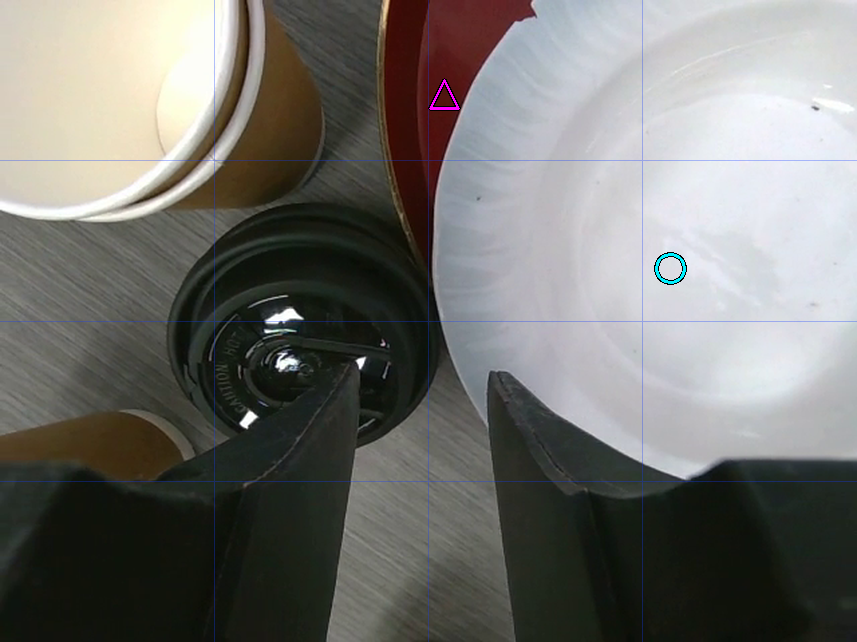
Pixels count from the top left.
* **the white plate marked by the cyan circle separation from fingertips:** 0.104 metres
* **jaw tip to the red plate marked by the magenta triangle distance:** 0.116 metres
